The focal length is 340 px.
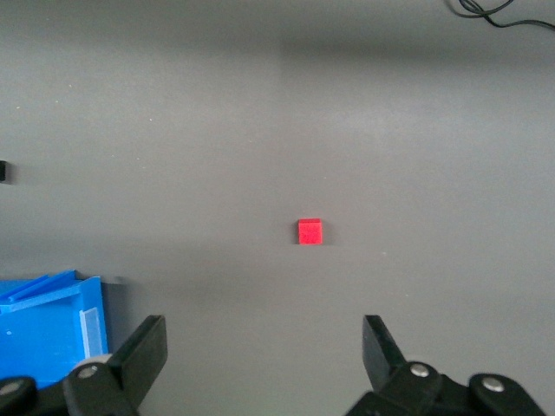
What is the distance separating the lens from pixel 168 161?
576 mm

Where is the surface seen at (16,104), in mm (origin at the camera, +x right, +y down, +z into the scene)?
(-457, -183, 578)

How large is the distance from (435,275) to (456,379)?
201 mm

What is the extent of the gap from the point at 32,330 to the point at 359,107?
2.354 ft

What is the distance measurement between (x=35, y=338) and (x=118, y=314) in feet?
0.55

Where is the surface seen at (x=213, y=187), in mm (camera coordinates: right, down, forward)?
(-113, -37, 578)

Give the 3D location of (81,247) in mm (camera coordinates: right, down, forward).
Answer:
(-362, 69, 607)

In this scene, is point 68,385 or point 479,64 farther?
point 479,64

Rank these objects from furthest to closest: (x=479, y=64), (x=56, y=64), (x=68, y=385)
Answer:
(x=56, y=64), (x=479, y=64), (x=68, y=385)

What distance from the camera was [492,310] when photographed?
1.902ft

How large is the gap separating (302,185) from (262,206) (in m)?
0.08

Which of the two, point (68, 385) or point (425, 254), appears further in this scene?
point (425, 254)

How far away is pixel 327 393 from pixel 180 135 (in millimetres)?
537

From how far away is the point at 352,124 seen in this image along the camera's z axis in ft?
1.81

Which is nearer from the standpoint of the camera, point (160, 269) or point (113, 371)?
point (113, 371)

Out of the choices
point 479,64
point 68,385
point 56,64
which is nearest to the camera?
point 68,385

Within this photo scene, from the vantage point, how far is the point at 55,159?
1.927 feet

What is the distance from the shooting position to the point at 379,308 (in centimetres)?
59.1

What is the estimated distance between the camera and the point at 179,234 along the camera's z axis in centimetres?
59.3

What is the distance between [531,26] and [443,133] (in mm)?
203

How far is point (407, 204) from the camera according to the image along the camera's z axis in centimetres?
56.3

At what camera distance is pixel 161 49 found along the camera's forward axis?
21.71 inches

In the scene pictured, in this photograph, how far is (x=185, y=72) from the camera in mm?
554
